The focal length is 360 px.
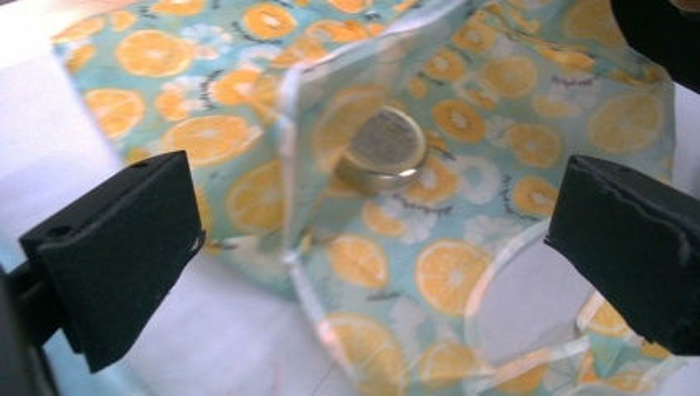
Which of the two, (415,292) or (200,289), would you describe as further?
(415,292)

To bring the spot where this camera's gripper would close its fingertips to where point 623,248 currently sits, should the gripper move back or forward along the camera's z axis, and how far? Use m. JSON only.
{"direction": "back", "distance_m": 0.039}

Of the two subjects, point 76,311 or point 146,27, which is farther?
point 146,27

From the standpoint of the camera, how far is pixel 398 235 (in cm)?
23.8

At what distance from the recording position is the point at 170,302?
194 mm

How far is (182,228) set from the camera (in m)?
0.08

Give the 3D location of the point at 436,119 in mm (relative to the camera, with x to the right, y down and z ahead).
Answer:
(73, -66, 302)

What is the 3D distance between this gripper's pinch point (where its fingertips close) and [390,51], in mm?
81

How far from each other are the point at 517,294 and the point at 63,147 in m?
0.31

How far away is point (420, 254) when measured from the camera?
0.766ft

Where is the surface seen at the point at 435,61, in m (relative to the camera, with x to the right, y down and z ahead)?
(0.081, -0.130, 0.341)

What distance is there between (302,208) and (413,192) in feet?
0.35

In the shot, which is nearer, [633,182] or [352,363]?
[633,182]

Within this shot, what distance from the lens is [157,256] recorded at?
2.81 inches

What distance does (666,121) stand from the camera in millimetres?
253

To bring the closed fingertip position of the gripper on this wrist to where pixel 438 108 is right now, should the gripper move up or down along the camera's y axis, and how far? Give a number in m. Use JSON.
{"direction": "up", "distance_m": 0.073}

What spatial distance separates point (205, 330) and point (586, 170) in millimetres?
188

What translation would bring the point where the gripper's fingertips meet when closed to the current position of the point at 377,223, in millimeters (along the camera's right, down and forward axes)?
(13, 22, 131)

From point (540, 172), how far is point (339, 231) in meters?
0.18

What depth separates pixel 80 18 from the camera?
317 millimetres

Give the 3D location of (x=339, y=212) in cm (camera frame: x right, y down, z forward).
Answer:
(-0.7, 0.9, 24.0)

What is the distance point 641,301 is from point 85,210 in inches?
3.99

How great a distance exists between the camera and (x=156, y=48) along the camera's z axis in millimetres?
278

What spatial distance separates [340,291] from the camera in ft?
0.59

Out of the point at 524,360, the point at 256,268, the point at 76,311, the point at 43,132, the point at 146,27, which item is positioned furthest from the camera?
the point at 146,27

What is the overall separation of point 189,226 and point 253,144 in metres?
0.10

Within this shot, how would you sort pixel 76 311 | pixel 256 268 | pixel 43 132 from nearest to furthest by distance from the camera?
pixel 76 311 → pixel 256 268 → pixel 43 132
